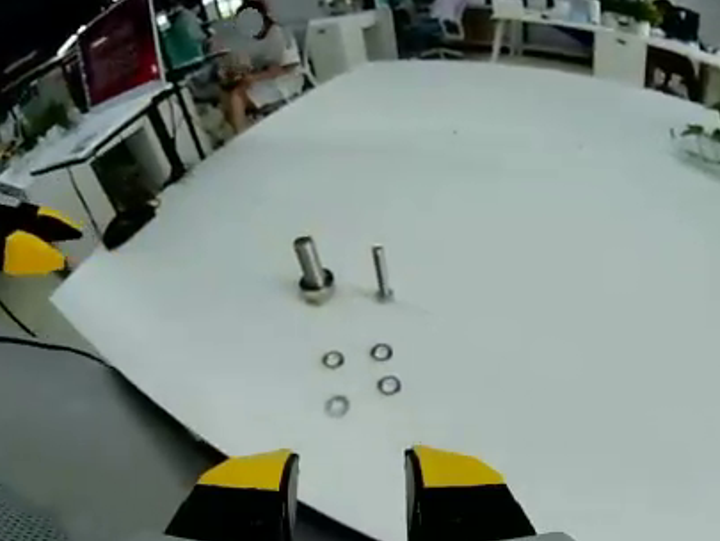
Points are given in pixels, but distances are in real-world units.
The estimated distance from the spot at pixel x=493, y=84 to the spot at pixel x=447, y=324 is 75 cm.
The estimated distance from the spot at pixel x=379, y=280 to the spot at pixel x=438, y=16 is 479 cm.
A string stretched from the spot at pixel x=381, y=88 to the spot at pixel x=196, y=346 would measure 80 cm.
The spot at pixel x=447, y=324 is at a depth of 32 cm.
In this image, the depth of the spot at pixel x=379, y=280 is roughly 34 cm.
Of the spot at pixel x=381, y=88 and the spot at pixel x=196, y=346, the one in front from the camera's view is the spot at pixel x=196, y=346.
From the viewpoint of this photo, the spot at pixel x=438, y=16 is 382 cm away.
The range from the camera to the spot at pixel x=493, y=84 is 81 cm.
